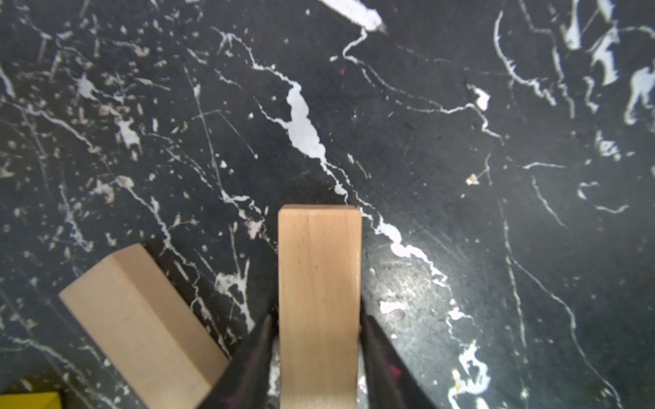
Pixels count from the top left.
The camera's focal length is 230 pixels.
the surface at (223, 263) camera depth (cm) = 9.5
the tan block at (319, 269) / the surface at (166, 25) distance (cm) = 10.2
3D dist the surface at (161, 131) to the surface at (443, 130) (cm) = 11.1
the tan block at (319, 269) z distance from camera (cm) = 8.0
the surface at (443, 130) camera distance (cm) = 9.1
distance the surface at (483, 161) to the surface at (379, 75) (cm) = 5.3
lens-to-surface at (483, 161) distance (cm) = 9.3
